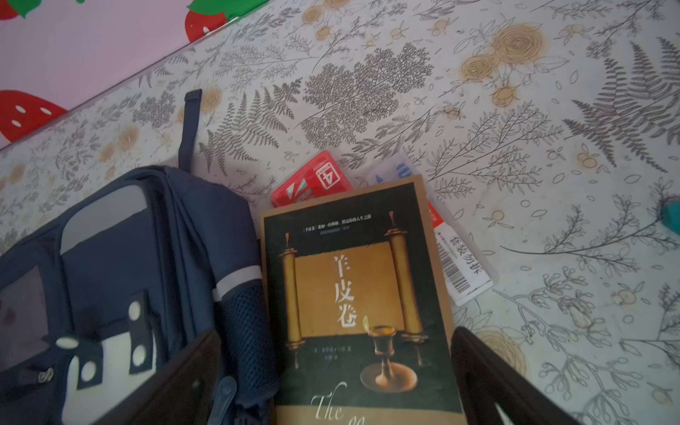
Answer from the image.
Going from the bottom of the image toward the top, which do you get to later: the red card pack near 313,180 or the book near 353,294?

The red card pack

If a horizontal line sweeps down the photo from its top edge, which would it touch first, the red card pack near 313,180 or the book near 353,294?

The red card pack

